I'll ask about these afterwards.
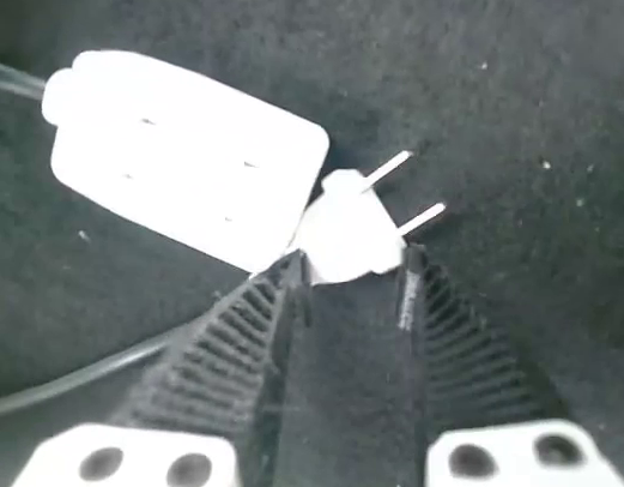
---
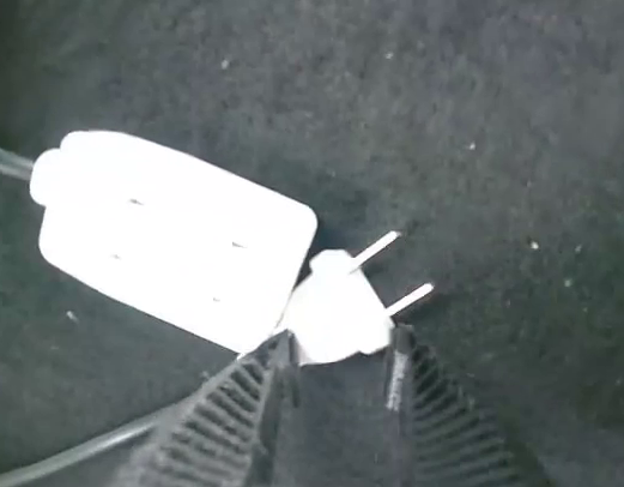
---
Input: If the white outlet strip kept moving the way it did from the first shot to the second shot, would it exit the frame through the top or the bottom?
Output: the bottom
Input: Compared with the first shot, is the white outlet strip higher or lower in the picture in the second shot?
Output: lower
